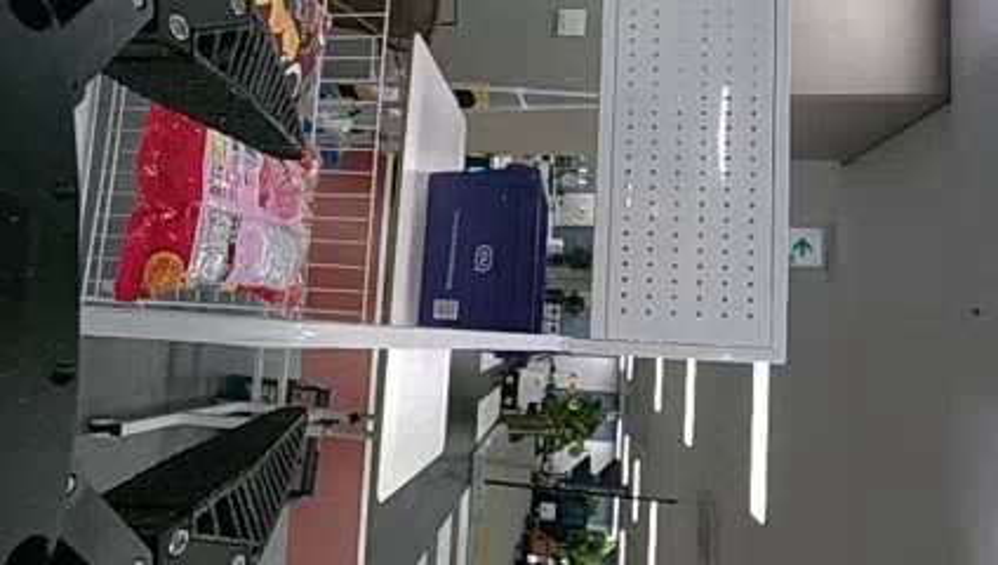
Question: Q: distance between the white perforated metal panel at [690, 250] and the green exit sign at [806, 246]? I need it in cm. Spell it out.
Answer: two hundred ninety-two centimetres

